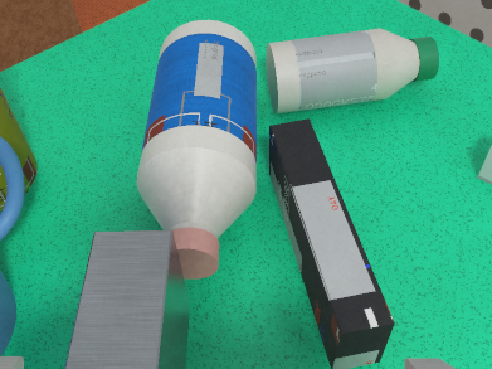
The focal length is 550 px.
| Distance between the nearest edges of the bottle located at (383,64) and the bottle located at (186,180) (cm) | 1 centimetre |
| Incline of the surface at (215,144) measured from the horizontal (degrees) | 23° |
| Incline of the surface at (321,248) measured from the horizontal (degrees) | 1° |
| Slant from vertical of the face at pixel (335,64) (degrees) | 49° |
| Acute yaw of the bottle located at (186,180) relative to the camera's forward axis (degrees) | 3° |
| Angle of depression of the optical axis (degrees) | 51° |
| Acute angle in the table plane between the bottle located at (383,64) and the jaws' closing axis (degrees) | 6° |
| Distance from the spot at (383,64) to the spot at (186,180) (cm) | 17 centimetres |
